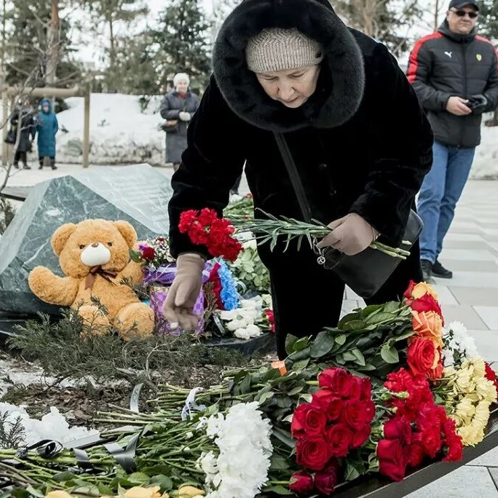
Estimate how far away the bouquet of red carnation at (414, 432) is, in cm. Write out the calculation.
Opposite edges: (399, 369), (399, 481)
True size ≈ 28.1 cm
Apparent size = 481 − 369 = 112 px
Focal length ≈ 870 px
Depth = focal length × true size ÷ apparent size = 870 × 28.1 ÷ 112 = 218.3 cm
